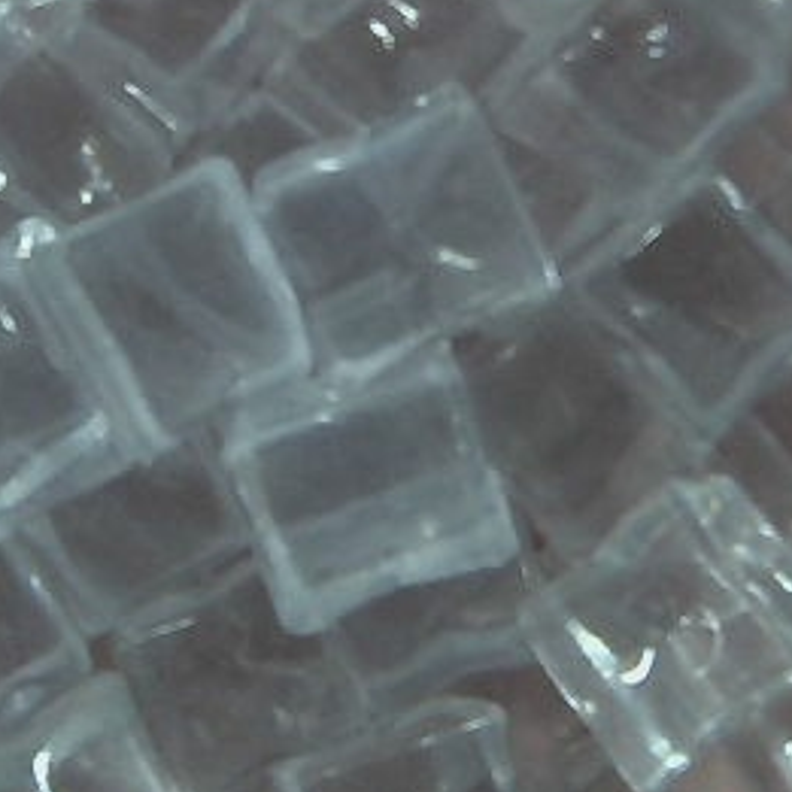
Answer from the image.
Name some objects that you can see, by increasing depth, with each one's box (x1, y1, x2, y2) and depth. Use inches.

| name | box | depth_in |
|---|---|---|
| clear plastic ice cube | [33, 161, 310, 446] | 5.4 |
| clear plastic ice cube | [255, 88, 555, 370] | 5.5 |
| clear plastic ice cube | [222, 352, 519, 631] | 5.6 |

